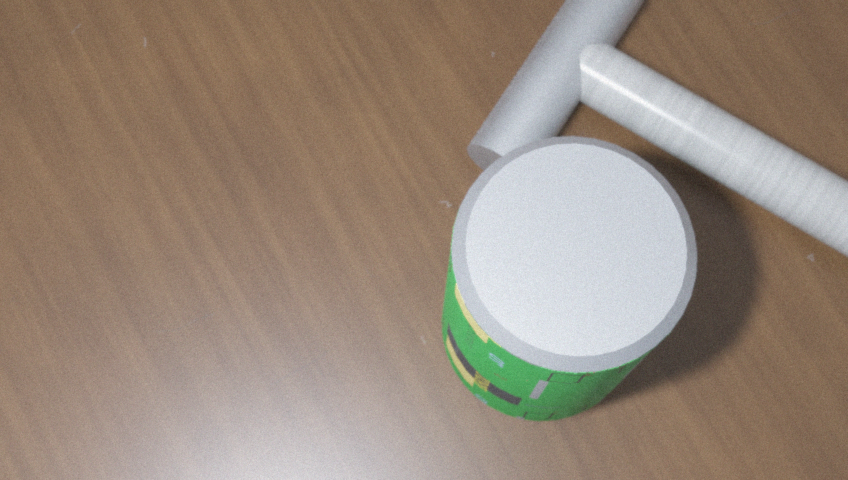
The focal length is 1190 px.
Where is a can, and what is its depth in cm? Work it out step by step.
Pixel: (563, 275)
Endpoints: (470, 188), (641, 359)
Apparent span = sqrt((641 - 470)**2 + (359 - 188)**2) = 242 px
Physical span ~ 7.2 cm
Depth = focal length * physical span / apparent span = 1190 * 7.2 / 242 = 35.4 cm
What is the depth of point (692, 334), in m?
0.460
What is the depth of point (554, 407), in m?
0.413
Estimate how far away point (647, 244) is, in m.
0.355
